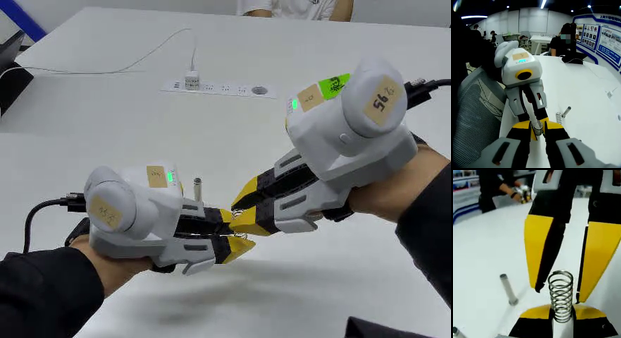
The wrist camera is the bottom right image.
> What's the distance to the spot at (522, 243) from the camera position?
About 16.9 in.
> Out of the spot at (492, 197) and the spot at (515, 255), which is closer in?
The spot at (515, 255).
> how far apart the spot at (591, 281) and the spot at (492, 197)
About 59.2 in.
